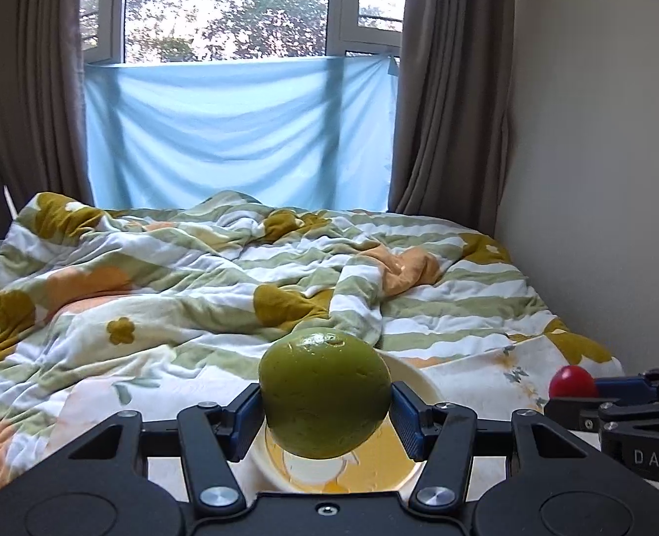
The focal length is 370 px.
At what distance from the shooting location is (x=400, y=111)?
4.198 ft

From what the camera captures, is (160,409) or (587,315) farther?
(587,315)

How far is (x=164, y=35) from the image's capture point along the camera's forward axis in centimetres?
114.7

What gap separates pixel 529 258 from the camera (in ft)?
3.78

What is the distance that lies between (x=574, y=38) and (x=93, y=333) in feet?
4.91

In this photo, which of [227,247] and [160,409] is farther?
[227,247]

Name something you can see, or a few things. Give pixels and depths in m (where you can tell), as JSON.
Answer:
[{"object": "red tomato", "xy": [572, 381]}, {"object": "large green apple", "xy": [326, 395], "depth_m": 0.115}, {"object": "cream bowl", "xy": [420, 381]}, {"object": "wall", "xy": [622, 160], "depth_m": 0.697}]

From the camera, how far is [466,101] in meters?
1.23

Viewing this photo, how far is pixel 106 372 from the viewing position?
1.965ft

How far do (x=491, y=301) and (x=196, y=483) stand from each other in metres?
0.91

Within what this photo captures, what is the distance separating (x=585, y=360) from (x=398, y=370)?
43.9 cm

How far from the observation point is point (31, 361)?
599 millimetres

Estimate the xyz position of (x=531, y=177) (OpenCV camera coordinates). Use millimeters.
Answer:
(698, -332, 1114)

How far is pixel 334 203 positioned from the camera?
5.132ft

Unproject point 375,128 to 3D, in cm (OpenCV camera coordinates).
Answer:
(19.0, -58.0, 144.2)

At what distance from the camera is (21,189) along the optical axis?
110.0 cm

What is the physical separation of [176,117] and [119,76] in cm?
32.6

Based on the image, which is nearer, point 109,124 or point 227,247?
point 227,247
